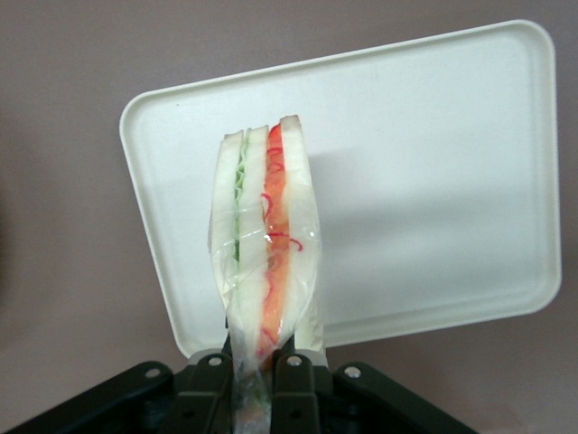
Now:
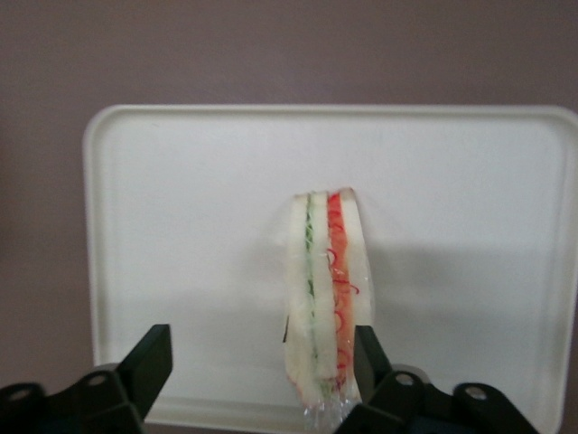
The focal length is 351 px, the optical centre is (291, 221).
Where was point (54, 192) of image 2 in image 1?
[99, 184]
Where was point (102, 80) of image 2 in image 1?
[120, 74]
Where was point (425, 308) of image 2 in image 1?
[440, 212]
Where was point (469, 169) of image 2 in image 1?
[455, 87]
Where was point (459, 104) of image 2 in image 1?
[437, 32]
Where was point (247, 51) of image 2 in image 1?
[247, 21]
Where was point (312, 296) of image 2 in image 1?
moved
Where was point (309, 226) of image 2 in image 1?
moved
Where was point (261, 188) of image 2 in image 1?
hidden
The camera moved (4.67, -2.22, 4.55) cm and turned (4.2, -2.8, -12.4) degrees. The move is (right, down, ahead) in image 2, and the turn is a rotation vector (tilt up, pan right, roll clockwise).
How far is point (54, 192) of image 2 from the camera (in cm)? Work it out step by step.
In image 1: (99, 184)
Lens distortion: small
With the camera's turn undone = (99, 184) rotated by (-4.2, 2.8, 12.4) degrees = (131, 173)
Disparity in x = 131 − 54 = 77 px
Pixels from centre = 131 − 291 = -160 px
Depth = (focal length × move right − pixels from centre × move ahead) / disparity = (351 × 4.67 − (-160) × 4.55) / 77 = (1639.17 − (-728)) / 77 = 2367.17 / 77 = 30.7 cm
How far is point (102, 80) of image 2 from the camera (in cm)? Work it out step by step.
In image 1: (120, 74)
Lens distortion: small
With the camera's turn undone = (120, 74) rotated by (-4.2, 2.8, 12.4) degrees = (176, 76)
Disparity in x = 176 − 102 = 74 px
Pixels from centre = 176 − 291 = -115 px
Depth = (focal length × move right − pixels from centre × move ahead) / disparity = (351 × 4.67 − (-115) × 4.55) / 74 = (1639.17 − (-523.25)) / 74 = 2162.42 / 74 = 29.2 cm
